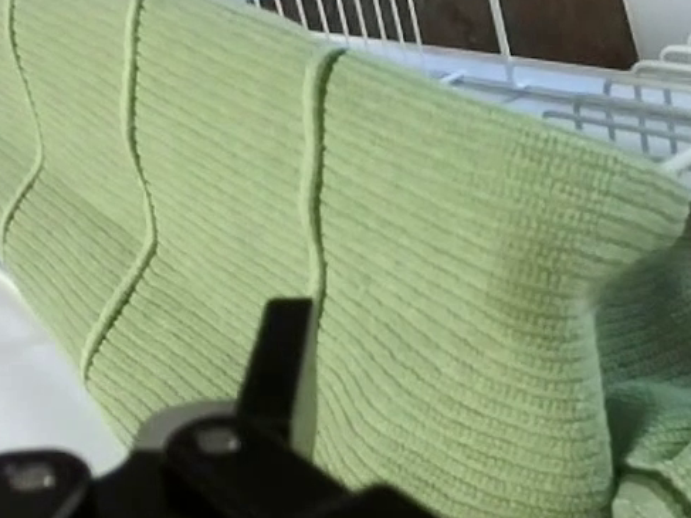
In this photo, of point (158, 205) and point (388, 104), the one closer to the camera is point (388, 104).
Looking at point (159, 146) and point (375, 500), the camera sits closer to point (375, 500).
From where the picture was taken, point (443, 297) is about 224 mm away.
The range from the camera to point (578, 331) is 212 mm.
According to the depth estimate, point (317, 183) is 250 mm from the camera.
